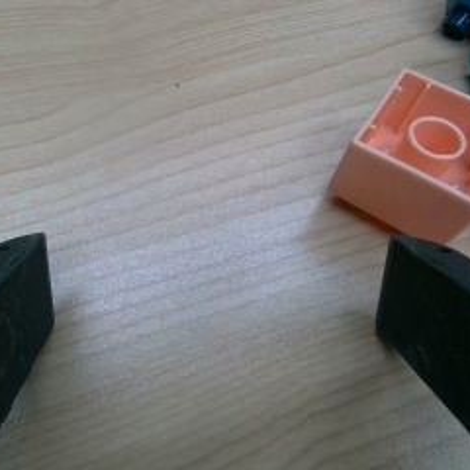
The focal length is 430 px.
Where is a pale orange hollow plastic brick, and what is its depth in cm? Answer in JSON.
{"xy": [420, 171], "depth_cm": 9.3}
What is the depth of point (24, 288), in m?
0.078
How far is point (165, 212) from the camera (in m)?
0.117
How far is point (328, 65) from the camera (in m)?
0.145
